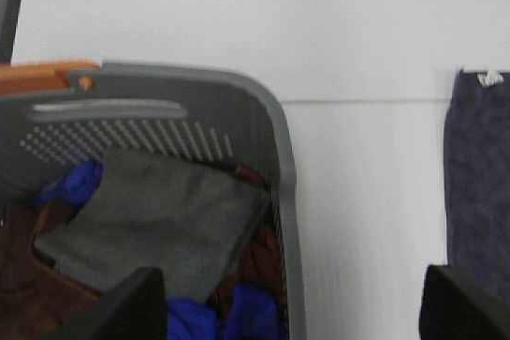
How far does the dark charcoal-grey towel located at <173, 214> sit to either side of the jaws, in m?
Left: 0.102 m
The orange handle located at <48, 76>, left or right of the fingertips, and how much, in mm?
Left: 158 mm
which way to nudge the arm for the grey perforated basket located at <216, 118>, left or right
Left
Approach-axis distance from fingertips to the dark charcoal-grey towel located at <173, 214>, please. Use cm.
27.1 cm
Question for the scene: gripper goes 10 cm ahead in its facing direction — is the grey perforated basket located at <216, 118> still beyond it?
Yep
